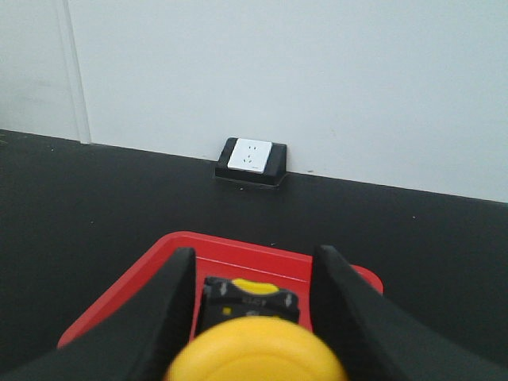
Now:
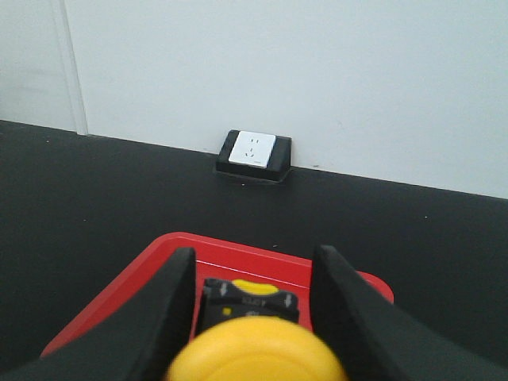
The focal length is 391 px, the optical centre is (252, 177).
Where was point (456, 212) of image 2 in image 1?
[442, 212]
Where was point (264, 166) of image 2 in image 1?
[261, 171]
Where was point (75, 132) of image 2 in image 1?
[78, 141]
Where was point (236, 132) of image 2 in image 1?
[235, 139]
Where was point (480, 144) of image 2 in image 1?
[464, 149]
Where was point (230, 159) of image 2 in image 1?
[229, 165]
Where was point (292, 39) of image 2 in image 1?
[287, 52]
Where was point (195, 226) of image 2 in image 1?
[197, 227]
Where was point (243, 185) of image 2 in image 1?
[241, 189]
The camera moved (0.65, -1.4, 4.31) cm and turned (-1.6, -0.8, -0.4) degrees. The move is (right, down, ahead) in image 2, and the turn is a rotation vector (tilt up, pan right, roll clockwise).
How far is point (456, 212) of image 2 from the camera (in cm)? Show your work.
Match in image 1: (442, 212)
Lens distortion: small
Corrected for the turn = (442, 212) rotated by (1.6, 0.8, 0.4) degrees = (448, 203)
Shift in y = 203 − 212 = -9 px, too small to triangulate
Depth by eye ≈ 72.2 cm
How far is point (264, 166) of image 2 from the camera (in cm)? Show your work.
Match in image 1: (261, 171)
Lens distortion: small
Corrected for the turn = (261, 171) rotated by (1.6, 0.8, 0.4) degrees = (267, 160)
Shift in y = 160 − 166 = -6 px, too small to triangulate
Depth by eye ≈ 82.6 cm
